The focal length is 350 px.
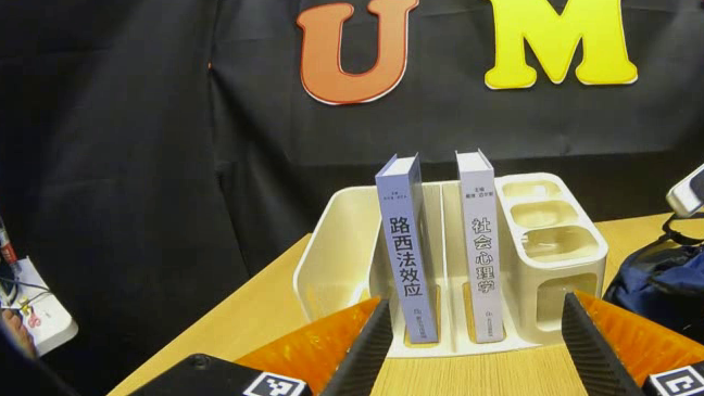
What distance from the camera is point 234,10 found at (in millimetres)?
785

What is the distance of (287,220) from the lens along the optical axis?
35.69 inches

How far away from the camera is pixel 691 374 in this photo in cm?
4.6

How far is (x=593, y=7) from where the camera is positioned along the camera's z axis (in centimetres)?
48.8

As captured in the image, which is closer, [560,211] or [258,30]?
[560,211]

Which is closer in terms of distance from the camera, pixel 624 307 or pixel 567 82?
pixel 624 307

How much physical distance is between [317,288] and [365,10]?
0.671 meters

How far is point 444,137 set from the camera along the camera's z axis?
68.9cm

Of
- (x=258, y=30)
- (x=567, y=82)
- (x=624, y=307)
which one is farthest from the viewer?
(x=258, y=30)

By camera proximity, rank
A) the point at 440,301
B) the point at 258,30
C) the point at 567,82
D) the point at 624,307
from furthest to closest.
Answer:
1. the point at 258,30
2. the point at 567,82
3. the point at 440,301
4. the point at 624,307

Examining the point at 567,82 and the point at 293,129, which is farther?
the point at 293,129

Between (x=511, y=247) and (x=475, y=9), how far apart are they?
58.1 cm

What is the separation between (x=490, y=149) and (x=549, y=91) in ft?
0.611

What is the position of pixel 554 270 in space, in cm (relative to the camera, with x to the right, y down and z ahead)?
(19.1, 8.8, 29.2)

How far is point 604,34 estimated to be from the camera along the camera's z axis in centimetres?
49.6

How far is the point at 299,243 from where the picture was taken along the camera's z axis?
87.3cm

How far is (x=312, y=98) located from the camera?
78.2cm

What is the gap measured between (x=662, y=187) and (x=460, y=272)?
20.58 inches

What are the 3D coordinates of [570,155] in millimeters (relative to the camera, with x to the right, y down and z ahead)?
(438, -93, 596)

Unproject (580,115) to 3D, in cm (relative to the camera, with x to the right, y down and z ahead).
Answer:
(45.3, -18.8, 56.9)

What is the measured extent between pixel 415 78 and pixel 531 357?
62.4cm

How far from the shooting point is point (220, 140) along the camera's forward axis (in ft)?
2.848

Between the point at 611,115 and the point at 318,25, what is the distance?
2.331 ft
